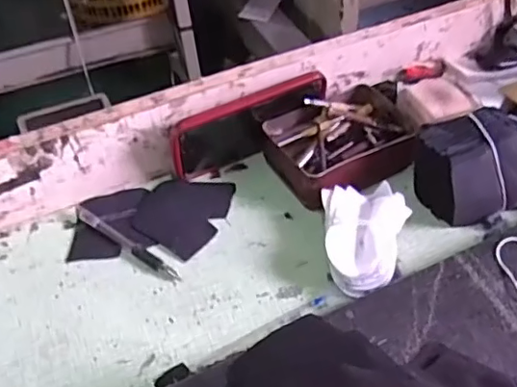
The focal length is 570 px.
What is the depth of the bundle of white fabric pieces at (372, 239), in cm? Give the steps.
Endpoints: (350, 186), (350, 297)
Physical size ≈ 9.5 cm
Size in pixels = 297 - 186 = 111 px
Distance = focal length * physical size / size in pixels = 570 * 9.5 / 111 = 48.8 cm
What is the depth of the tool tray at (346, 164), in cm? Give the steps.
Endpoints: (282, 181), (404, 115)
Physical size ≈ 13.3 cm
Size in pixels = sqrt((404 - 282)^2 + (181 - 115)^2) = 139 px
Distance = focal length * physical size / size in pixels = 570 * 13.3 / 139 = 54.5 cm
